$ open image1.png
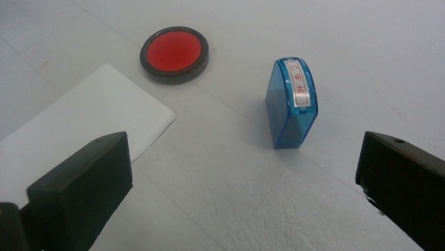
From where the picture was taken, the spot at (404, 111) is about 195 mm away.
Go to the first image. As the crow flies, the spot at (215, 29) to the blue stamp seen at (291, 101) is 156 mm.
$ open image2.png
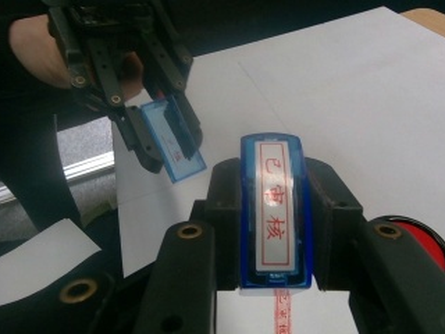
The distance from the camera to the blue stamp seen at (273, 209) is 83 mm.
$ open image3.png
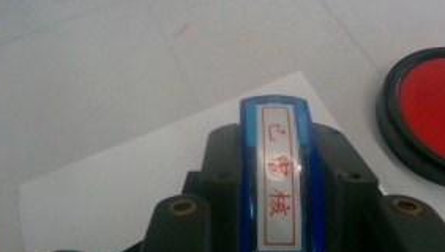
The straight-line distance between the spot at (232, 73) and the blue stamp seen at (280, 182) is 111 mm.
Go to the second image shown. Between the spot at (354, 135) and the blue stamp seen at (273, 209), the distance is 277 mm.
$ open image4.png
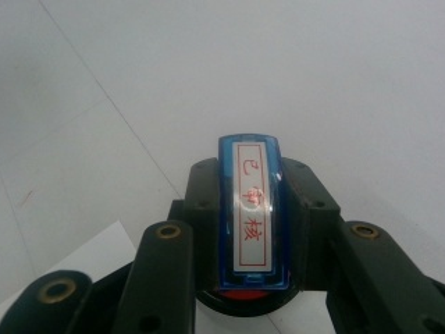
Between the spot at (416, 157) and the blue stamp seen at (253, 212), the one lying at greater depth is the spot at (416, 157).
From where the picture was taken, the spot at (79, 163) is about 203 mm away.
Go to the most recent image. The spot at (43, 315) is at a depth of 51 mm.
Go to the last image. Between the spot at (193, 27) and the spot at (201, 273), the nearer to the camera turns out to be the spot at (201, 273).
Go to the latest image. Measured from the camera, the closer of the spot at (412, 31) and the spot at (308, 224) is the spot at (308, 224).
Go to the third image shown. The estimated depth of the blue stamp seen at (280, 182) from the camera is 78 mm.
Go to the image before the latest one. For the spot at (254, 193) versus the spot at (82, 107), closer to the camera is the spot at (254, 193).
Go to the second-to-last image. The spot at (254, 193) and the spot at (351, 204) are 21 mm apart.
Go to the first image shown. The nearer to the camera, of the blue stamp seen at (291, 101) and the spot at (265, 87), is the blue stamp seen at (291, 101).
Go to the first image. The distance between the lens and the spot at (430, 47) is 225 mm.
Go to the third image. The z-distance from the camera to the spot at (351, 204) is 70 mm.
